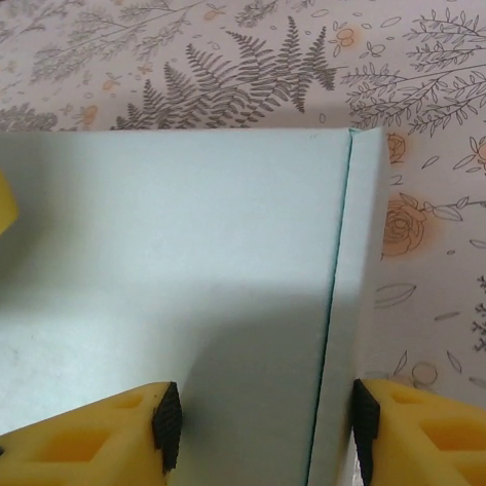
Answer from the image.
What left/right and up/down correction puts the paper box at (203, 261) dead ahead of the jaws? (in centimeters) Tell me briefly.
Translate 1.5 cm to the left and 2.7 cm up.
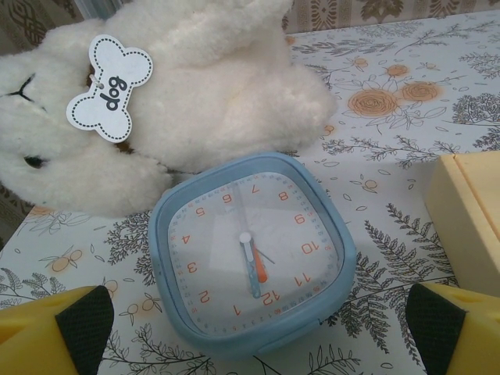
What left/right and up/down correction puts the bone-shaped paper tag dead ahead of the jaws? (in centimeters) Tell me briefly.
Translate 7.3 cm to the left and 5.9 cm up.
